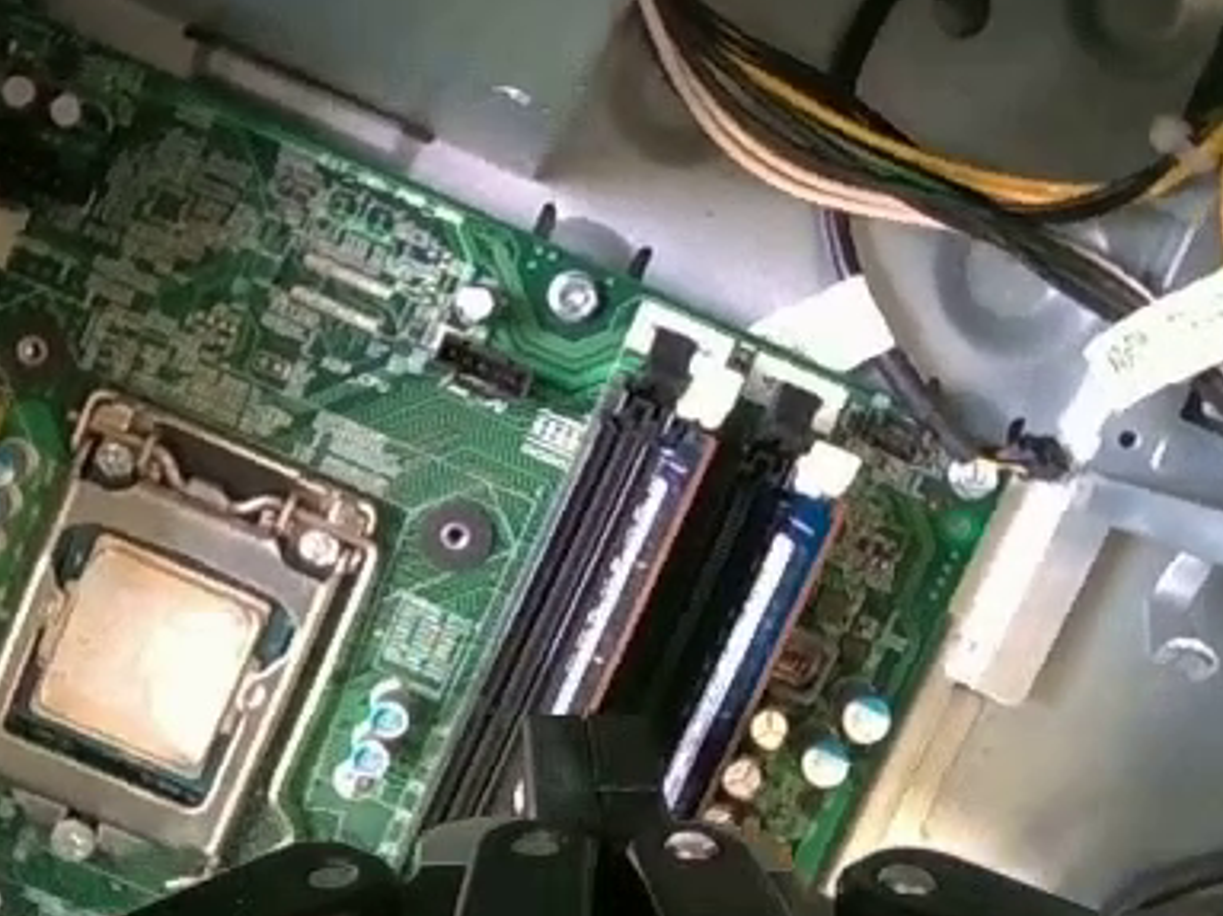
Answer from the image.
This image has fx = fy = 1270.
the CPU socket, width
I need it in cm. No need to be exact. Number only. -> 5
